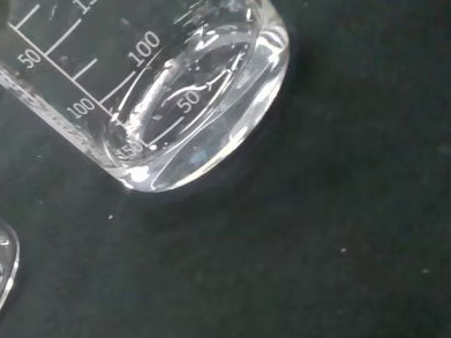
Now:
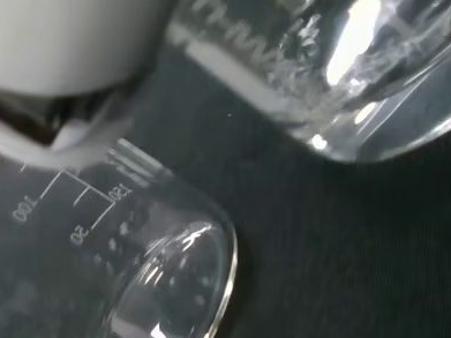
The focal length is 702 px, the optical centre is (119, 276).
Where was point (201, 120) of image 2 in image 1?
[29, 144]
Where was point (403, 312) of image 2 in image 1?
[78, 327]
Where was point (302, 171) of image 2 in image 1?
[67, 216]
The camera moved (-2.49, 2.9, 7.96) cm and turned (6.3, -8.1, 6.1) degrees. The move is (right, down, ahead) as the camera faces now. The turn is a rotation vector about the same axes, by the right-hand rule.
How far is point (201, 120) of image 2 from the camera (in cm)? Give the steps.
Match in image 1: (29, 144)
Lens distortion: small
Without the rotation = (29, 144) rotated by (-6.3, 8.1, -6.1) degrees = (120, 228)
Shift in y = 228 - 120 = 108 px
Pixels from centre = 228 - 276 = -48 px
Depth = (focal length * move down - pixels from centre * move ahead) / shift = (702 * 2.9 - (-48) * 7.96) / 108 = (2035.8 - (-382.08)) / 108 = 2417.88 / 108 = 22.4 cm
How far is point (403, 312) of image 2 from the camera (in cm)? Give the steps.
Match in image 1: (78, 327)
Lens distortion: small
Without the rotation = (78, 327) rotated by (-6.3, 8.1, -6.1) degrees = (187, 405)
Shift in x = 187 - 403 = -216 px
Pixels from centre = 187 - 119 = 68 px
Depth = (focal length * move right - pixels from centre * move ahead) / shift = (702 * (-2.49) - 68 * 7.96) / (-216) = (-1747.98 - 541.28) / (-216) = -2289.26 / (-216) = 10.6 cm
